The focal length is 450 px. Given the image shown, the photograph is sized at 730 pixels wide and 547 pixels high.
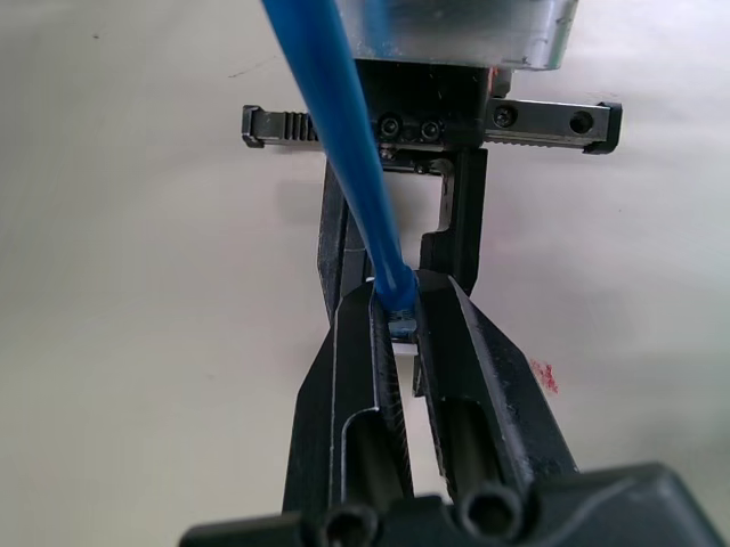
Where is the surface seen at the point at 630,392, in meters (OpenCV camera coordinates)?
(0.095, 0.042, 0.157)

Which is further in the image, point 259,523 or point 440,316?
point 440,316

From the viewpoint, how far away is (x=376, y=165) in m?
0.062

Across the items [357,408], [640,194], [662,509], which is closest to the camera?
[662,509]

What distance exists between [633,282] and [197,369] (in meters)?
0.165

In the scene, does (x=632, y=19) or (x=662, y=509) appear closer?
(x=662, y=509)

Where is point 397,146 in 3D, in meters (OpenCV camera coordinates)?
(0.010, -0.034, 0.120)

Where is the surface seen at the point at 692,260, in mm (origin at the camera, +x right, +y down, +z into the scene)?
(124, -5, 165)

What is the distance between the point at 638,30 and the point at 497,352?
179 mm

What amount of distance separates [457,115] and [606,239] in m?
0.087

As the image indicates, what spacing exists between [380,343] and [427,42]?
2.09 inches

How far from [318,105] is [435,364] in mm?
41

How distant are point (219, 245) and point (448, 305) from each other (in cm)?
12.2

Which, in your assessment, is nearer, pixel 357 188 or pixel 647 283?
pixel 357 188

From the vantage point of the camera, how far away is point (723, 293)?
0.164m

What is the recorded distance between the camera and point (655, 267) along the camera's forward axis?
16.4cm

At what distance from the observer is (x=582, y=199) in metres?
0.164

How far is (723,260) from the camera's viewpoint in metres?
0.166

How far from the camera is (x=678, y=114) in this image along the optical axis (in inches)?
6.75

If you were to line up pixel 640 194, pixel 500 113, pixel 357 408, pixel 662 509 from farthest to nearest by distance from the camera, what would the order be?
pixel 640 194
pixel 500 113
pixel 357 408
pixel 662 509

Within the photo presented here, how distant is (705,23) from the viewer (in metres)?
0.180

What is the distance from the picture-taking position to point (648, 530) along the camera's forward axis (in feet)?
0.139

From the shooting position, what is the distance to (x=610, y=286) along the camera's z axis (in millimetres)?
162
